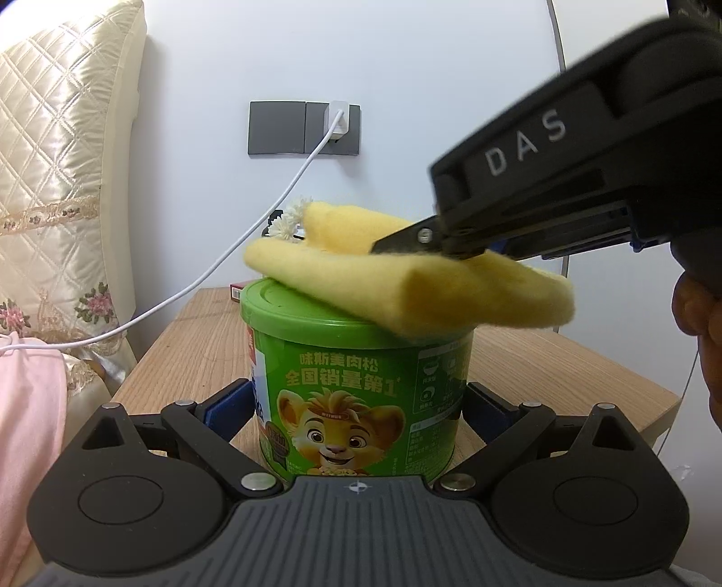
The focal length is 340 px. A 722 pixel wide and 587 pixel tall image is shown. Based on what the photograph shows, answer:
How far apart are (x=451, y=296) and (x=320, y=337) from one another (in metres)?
0.037

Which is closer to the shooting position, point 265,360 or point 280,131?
point 265,360

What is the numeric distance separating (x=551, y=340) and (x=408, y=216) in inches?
12.59

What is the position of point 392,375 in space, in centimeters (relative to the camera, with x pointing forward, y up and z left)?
(9.3, -2.1, -0.9)

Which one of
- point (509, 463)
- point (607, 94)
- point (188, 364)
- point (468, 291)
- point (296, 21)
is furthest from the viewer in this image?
point (296, 21)

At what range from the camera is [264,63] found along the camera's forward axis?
41.3 centimetres

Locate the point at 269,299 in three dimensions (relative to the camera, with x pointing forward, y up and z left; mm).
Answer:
(110, 1, 30)

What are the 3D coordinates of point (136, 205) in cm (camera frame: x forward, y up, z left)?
(42.2, 14.7, 34.0)

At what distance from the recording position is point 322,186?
1.615ft

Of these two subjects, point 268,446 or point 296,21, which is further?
point 296,21

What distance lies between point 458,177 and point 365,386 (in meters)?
0.060

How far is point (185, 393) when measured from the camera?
19.2cm

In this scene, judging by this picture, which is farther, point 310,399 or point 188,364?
point 188,364

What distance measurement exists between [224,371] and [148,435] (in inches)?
6.17

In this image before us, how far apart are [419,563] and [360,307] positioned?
6.6cm

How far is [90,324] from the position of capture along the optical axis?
1.086 ft

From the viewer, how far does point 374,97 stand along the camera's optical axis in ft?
1.541

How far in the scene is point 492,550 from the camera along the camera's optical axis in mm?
40

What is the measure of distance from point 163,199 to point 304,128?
0.790ft

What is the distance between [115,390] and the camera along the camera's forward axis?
1.188 ft

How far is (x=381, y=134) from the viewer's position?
19.30 inches

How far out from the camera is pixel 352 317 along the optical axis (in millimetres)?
94

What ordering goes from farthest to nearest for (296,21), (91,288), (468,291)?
(296,21)
(91,288)
(468,291)
